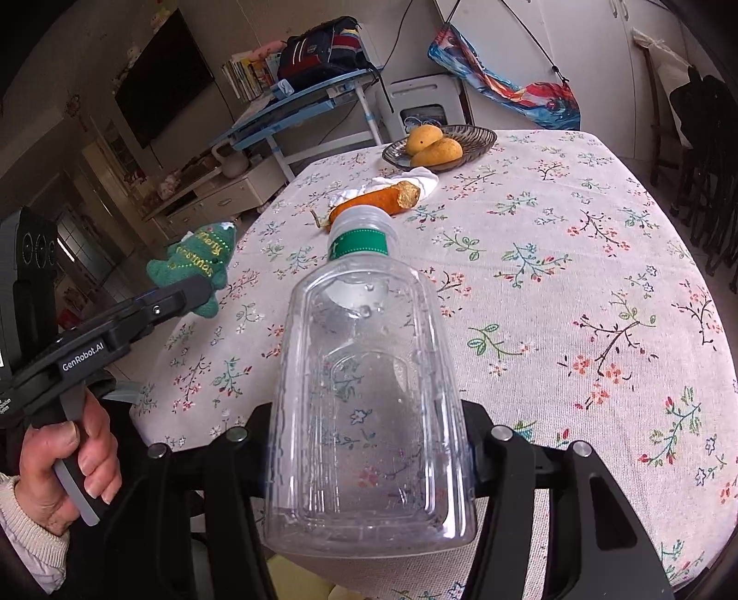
1. What depth would a depth sensor at the camera report for the surface at <269, 140> (mm)? Roughly is fine. Spell it out.
one thousand two hundred eighty-one millimetres
2. Estimate the camera's range to the surface at <292, 178>. Use mm. Roughly is fine. Spell it out.
one thousand four hundred seventy-one millimetres
3. Next, the distance between the surface at <219, 118> and the surface at <302, 208>. Use mm. Roughly is fine. Spell it out.
one thousand eight hundred five millimetres
